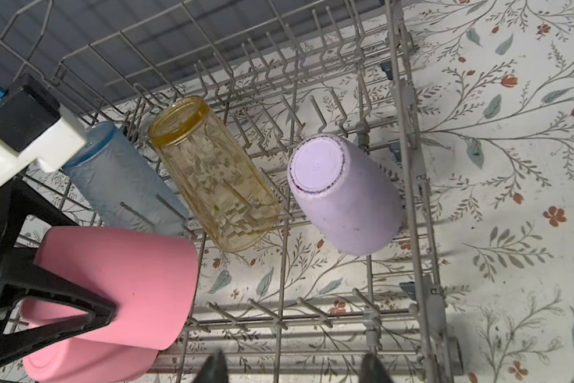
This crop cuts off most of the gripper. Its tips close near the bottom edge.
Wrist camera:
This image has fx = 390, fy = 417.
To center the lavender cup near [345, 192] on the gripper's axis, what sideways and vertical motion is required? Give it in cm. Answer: Right: 3.4 centimeters, down: 6.1 centimeters
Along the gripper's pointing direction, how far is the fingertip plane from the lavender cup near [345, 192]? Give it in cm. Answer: 17.7 centimeters
